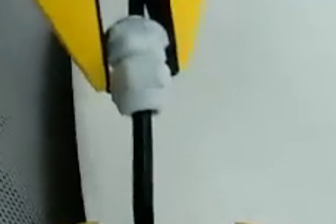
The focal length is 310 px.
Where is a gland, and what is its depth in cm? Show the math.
Pixel: (138, 67)
Edge pixels: (109, 67), (166, 63)
Apparent size = √((166 − 109)² + (67 − 63)²) = 57 px
Physical size ≈ 2.0 cm
Distance from the camera = focal length × physical size ÷ apparent size = 310 × 2.0 ÷ 57 = 10.9 cm
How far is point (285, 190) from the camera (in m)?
0.201
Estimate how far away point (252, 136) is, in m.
0.222
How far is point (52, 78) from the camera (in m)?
0.243
